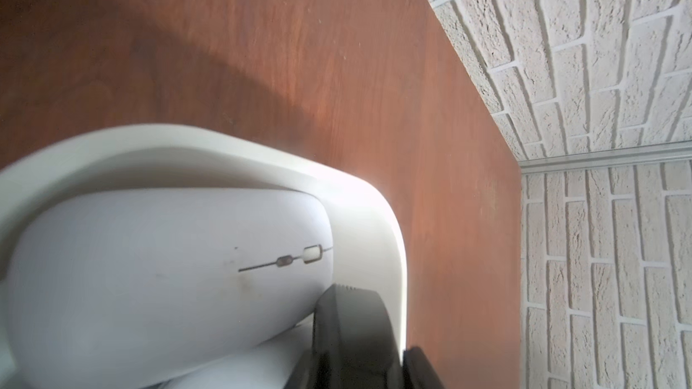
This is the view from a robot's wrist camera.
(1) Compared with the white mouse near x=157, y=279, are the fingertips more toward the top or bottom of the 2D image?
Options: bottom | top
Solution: bottom
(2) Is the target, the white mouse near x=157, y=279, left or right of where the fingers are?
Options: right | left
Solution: left
